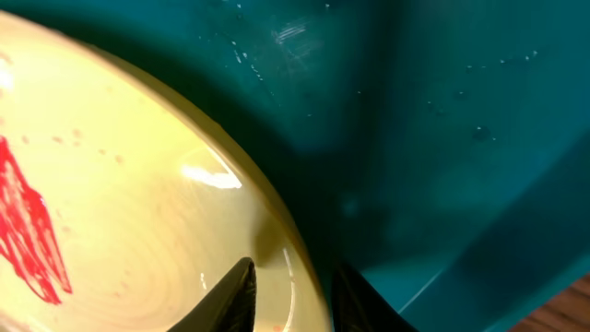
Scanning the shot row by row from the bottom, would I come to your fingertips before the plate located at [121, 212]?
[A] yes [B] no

A

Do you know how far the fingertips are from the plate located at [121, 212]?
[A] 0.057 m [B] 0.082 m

A

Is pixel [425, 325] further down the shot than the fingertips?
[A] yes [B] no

A

